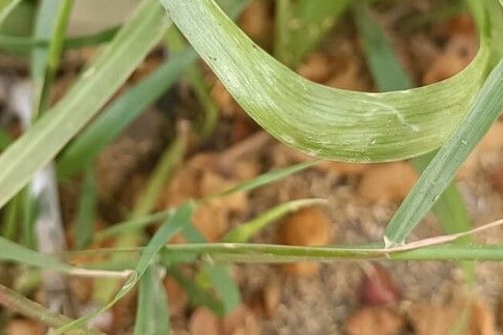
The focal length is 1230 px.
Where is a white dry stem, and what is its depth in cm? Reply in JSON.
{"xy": [44, 208], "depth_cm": 32.0}
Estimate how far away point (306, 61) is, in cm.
35.1
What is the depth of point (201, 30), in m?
0.256
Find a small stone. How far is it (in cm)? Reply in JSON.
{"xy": [305, 236], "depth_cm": 32.4}
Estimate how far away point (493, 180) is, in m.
0.335
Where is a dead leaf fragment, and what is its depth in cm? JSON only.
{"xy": [101, 5], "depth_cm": 35.7}
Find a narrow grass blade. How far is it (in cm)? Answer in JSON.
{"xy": [267, 219], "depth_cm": 29.2}
